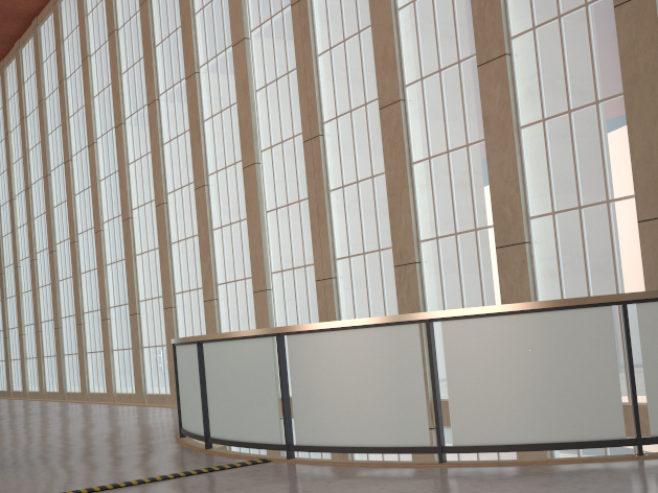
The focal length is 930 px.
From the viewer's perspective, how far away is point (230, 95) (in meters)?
27.0

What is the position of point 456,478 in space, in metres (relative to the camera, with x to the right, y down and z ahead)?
(1.33, 2.42, 9.54)

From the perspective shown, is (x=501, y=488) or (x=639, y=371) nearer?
(x=501, y=488)

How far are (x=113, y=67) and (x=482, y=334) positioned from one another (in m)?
27.2

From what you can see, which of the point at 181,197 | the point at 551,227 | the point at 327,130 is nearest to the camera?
the point at 551,227

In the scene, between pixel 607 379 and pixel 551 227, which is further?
pixel 551 227

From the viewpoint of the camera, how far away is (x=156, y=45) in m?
31.5

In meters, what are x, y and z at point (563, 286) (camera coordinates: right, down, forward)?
(4.12, 0.71, 16.24)

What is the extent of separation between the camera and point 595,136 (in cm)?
1556

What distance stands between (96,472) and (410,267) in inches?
353

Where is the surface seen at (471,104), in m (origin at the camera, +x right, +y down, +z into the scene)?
(2.78, -2.77, 18.19)

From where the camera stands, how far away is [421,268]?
19.6 metres

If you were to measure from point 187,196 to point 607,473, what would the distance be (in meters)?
22.2

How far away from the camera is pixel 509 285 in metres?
17.2

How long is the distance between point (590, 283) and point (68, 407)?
1920cm

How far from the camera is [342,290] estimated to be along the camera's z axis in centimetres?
2222

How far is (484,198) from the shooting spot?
1791cm

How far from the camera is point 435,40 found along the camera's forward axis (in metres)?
19.1

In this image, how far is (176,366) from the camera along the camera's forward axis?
16.3m

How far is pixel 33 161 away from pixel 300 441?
36.2m

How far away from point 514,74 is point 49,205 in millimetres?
29927

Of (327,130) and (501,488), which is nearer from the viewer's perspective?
(501,488)

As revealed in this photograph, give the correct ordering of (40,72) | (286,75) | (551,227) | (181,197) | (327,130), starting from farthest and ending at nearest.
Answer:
(40,72) → (181,197) → (286,75) → (327,130) → (551,227)
